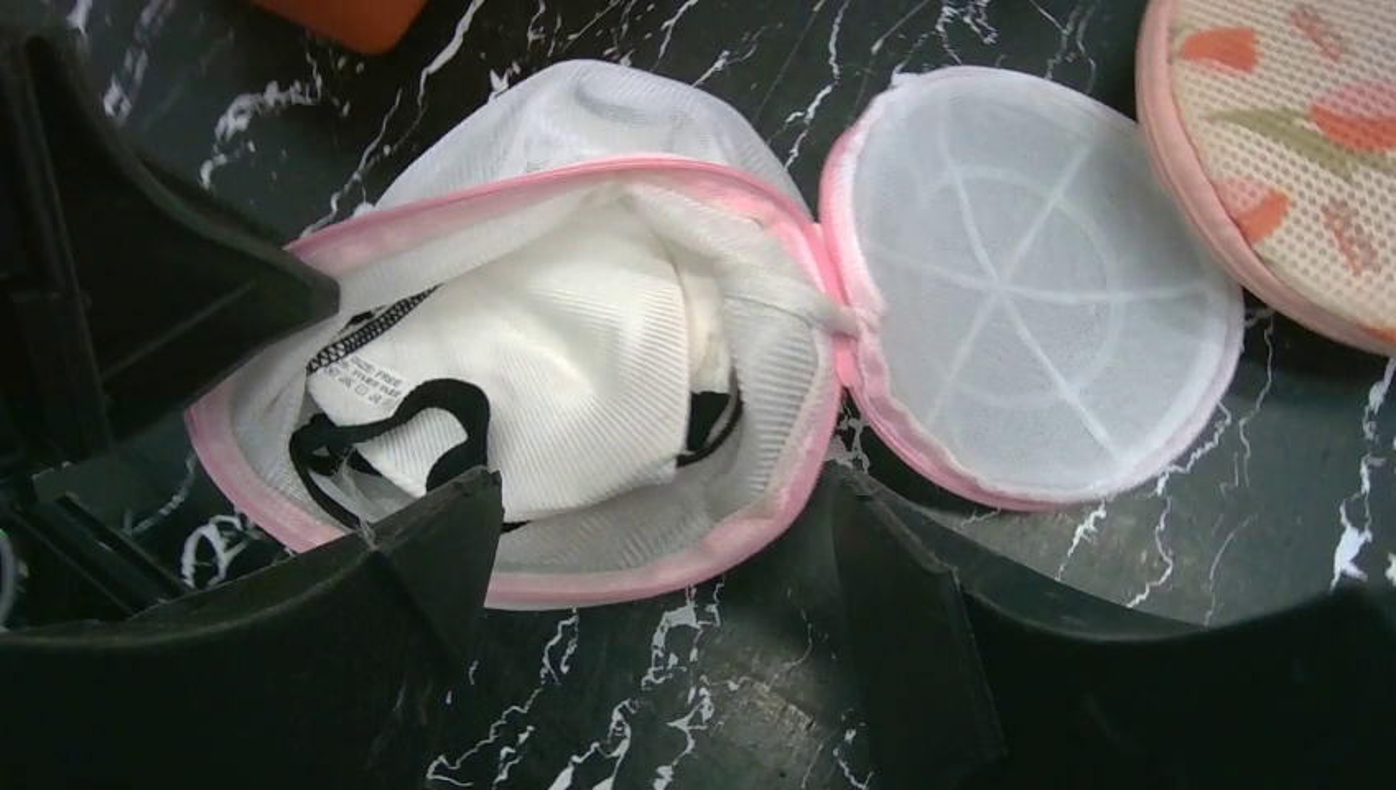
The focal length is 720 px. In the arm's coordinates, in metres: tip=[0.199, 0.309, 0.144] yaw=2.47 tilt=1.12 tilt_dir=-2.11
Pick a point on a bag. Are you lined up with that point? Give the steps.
Bag: pixel (1001, 295)
Spot straight below the gripper: (715, 507)
Offset right in the picture ~ 0.087 m
Offset up in the picture ~ 0.070 m
Picture right, in the arm's axes = (cos(yaw), sin(yaw)) = (cos(2.47), sin(2.47)) = (-0.783, 0.622)
Picture up, in the arm's axes = (-sin(yaw), cos(yaw)) = (-0.622, -0.783)
Move = offset right * picture right + offset up * picture up = 0.087 * (-0.783, 0.622) + 0.070 * (-0.622, -0.783) = (-0.112, -0.001) m
New position = tip + move = (0.199, 0.309) + (-0.112, -0.001) = (0.087, 0.308) m
Distance to move = sqrt((-0.112)**2 + (-0.001)**2) = 0.112 m
Lined up (within 0.02 m)? 0.112 >= 0.02, so no
